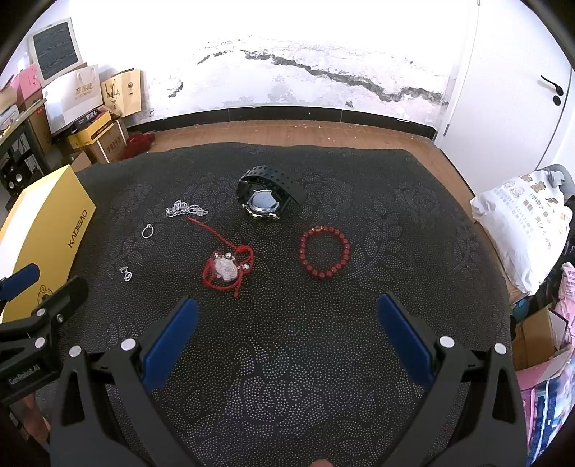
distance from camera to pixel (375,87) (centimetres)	116.8
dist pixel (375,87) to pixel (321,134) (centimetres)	53.9
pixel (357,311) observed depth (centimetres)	20.9
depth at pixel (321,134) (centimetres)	129.2
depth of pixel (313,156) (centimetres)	36.6
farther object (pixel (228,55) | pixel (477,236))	pixel (228,55)
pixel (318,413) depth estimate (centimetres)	14.8
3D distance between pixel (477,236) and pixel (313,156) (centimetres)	32.2
